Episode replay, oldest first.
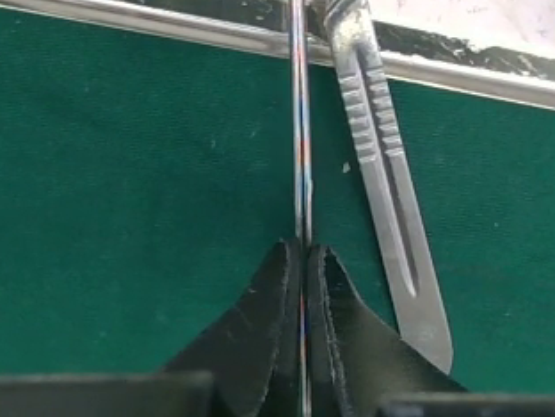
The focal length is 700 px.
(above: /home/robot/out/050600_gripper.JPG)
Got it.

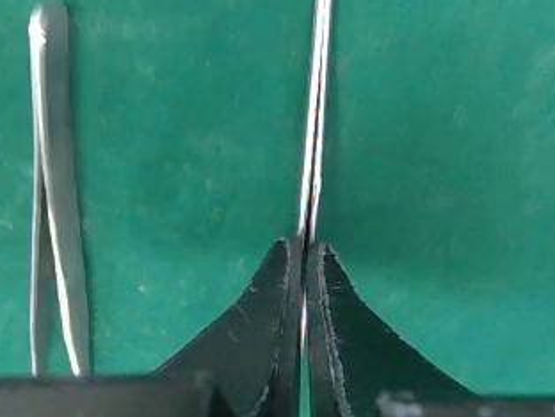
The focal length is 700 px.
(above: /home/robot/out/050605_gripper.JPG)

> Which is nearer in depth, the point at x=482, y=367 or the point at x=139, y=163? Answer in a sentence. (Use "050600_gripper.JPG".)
The point at x=139, y=163 is nearer.
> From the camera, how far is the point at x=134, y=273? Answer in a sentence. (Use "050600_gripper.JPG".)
Its depth is about 0.16 m.
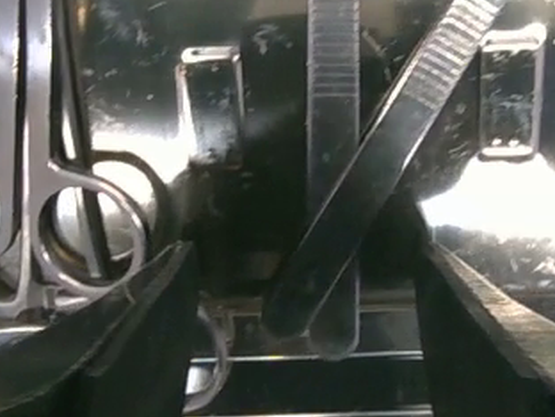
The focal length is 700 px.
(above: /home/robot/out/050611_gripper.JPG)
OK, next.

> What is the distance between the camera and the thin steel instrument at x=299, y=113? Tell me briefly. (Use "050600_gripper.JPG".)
Looks like 0.14 m.
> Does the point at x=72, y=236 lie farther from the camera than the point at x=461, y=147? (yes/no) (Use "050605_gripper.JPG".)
Yes
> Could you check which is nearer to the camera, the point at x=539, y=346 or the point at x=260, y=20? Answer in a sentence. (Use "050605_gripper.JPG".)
The closer one is the point at x=260, y=20.
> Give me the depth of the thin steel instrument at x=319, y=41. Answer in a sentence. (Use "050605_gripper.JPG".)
It's 0.13 m away.
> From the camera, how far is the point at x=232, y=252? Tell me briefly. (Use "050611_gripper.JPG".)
Maybe 0.15 m.
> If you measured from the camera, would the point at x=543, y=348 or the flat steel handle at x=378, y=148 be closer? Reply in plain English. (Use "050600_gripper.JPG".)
The flat steel handle at x=378, y=148, by the look of it.
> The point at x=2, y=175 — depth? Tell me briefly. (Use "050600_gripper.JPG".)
About 0.15 m.
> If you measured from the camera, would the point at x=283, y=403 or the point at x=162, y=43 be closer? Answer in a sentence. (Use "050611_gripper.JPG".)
The point at x=162, y=43 is the nearer one.
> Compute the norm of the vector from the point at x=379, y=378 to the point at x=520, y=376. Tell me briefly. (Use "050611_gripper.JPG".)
About 0.09 m, straight-line.
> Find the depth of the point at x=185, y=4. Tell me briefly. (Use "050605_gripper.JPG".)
Somewhere near 0.13 m.
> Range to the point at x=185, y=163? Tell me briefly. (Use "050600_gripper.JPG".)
Approximately 0.15 m.
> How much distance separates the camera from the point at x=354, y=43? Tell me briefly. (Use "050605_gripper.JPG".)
0.13 m.
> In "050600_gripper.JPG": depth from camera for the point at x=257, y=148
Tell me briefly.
0.15 m.
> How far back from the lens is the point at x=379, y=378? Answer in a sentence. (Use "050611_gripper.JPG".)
The point at x=379, y=378 sits about 0.16 m away.
